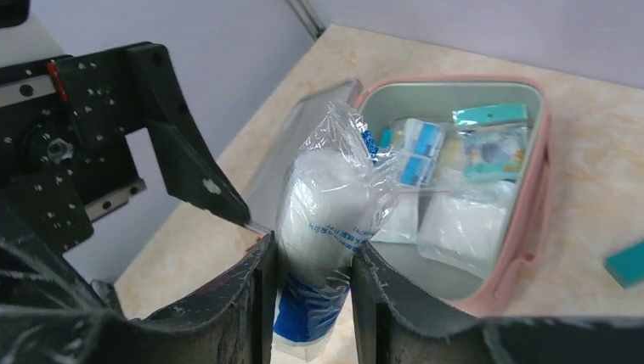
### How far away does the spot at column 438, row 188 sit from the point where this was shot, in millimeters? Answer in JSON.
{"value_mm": 426}

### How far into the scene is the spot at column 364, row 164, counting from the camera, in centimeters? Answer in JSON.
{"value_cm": 13.3}

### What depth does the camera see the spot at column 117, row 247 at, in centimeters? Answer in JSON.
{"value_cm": 77.6}

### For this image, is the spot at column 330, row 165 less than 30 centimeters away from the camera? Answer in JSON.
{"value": true}

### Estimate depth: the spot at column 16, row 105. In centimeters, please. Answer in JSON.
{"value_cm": 18.5}

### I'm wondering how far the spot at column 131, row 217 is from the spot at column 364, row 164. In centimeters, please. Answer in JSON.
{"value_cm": 76.2}

